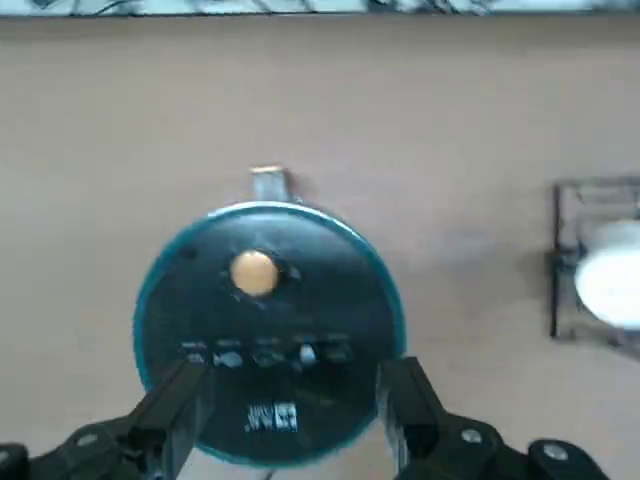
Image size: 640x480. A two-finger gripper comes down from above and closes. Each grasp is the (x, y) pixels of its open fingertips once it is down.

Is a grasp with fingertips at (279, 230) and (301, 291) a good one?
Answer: No

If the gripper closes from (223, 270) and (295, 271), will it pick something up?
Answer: Yes

